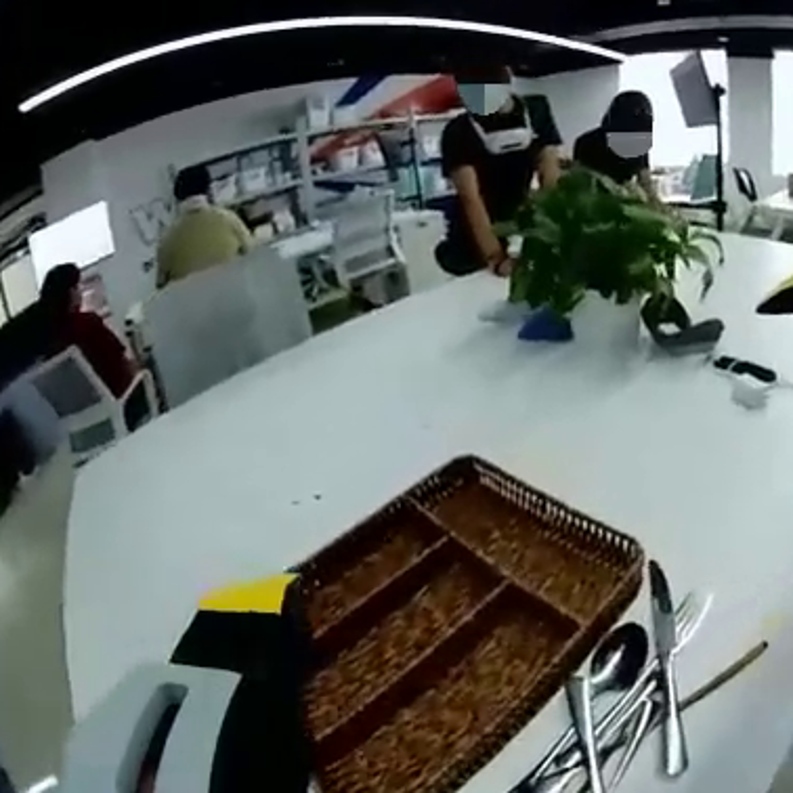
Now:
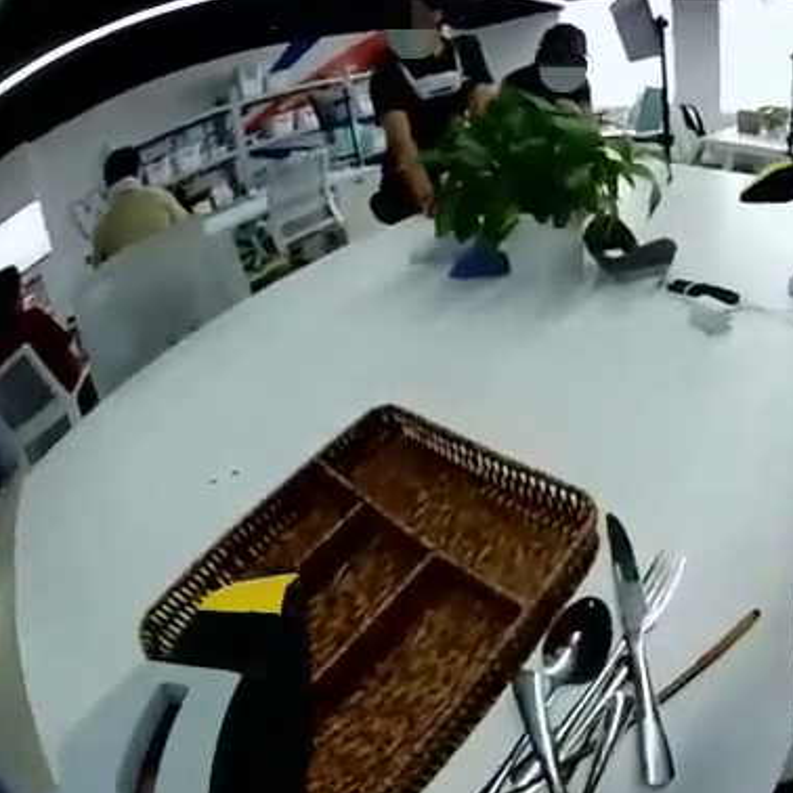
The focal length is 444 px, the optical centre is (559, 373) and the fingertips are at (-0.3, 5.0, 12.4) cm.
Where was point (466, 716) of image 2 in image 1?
[525, 710]
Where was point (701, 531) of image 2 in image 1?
[726, 576]
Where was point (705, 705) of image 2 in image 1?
[717, 713]
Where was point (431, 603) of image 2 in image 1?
[501, 621]
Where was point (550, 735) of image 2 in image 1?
[592, 729]
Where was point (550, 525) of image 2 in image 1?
[602, 565]
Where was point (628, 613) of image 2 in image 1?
[661, 638]
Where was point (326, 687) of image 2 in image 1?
[403, 685]
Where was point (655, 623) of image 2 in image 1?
[683, 647]
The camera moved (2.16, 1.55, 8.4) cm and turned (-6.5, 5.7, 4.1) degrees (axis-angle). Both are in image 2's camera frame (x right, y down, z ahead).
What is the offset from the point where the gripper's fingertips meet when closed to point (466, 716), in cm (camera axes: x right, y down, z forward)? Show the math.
Match in image 1: (525, 710)
Lens distortion: noticeable, but triangulation still works here
With the camera's turn undone = (525, 710) rotated by (6.5, -5.7, -4.1) degrees = (505, 642)
Parallax in y = 642 - 716 = -74 px
Pixels from centre = 642 - 373 = 269 px
Depth = (focal length * move down - pixels from centre * move ahead) / parallax = (444 * 1.55 - 269 * 8.4) / (-74) = (688.2 - 2259.6) / (-74) = -1571.4 / (-74) = 21.2 cm
Right of the camera: about -5.8 cm
Down from the camera: about 21.5 cm
Offset = (right, down, depth) - fingertips = (-5.8, 21.5, 21.2) - (-0.3, 5.0, 12.4) = (-5.5, 16.5, 8.8) cm
Would the fingertips close on that exact spot? no
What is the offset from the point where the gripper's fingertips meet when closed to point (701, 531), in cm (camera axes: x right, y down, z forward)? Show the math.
Match in image 1: (726, 576)
Lens distortion: too large to triangulate
Estimated depth: about 34.1 cm
Right of the camera: about 11.9 cm
Down from the camera: about 13.3 cm
Offset = (right, down, depth) - fingertips = (11.9, 13.3, 34.1) - (-0.3, 5.0, 12.4) = (12.2, 8.3, 21.7) cm
Would the fingertips close on that exact spot? no
